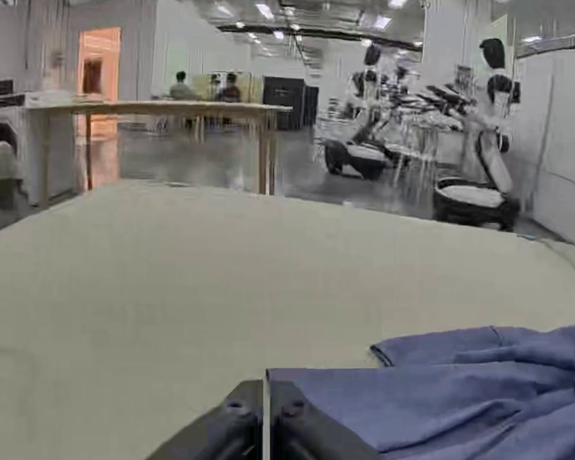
further back: the surface at (339, 408) or the surface at (235, 151) = surface at (235, 151)
lens-to-surface at (309, 370) distance (millimetres) = 398
distance the surface at (25, 239) to the surface at (97, 260) (millimetres) = 247
spatial distance the surface at (235, 151) to the surface at (339, 408) (millimetres) = 5260
range to the surface at (107, 42) (millimetres) = 5922
range the surface at (309, 370) to the surface at (107, 42) (millimetres) = 7889
